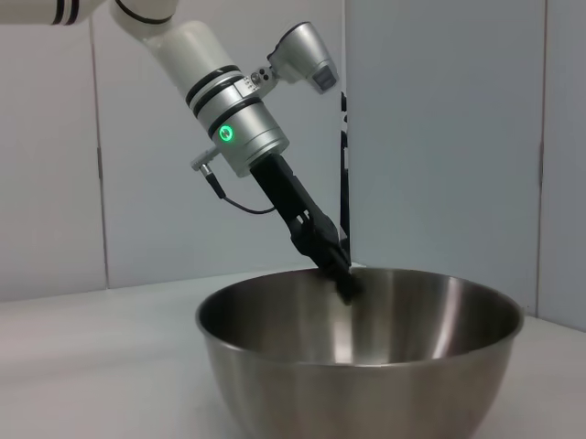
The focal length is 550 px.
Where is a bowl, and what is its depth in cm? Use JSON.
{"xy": [298, 375], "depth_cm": 27.9}
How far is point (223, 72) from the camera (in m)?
0.476
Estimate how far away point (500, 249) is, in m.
0.689
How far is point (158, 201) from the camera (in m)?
0.855
